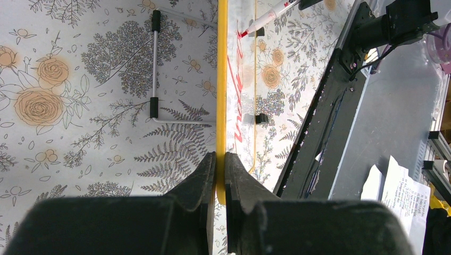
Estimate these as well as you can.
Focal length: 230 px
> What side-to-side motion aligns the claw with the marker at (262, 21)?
Close to 3.5 cm right.
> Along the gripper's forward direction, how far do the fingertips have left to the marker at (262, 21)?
The marker at (262, 21): 12.9 cm.
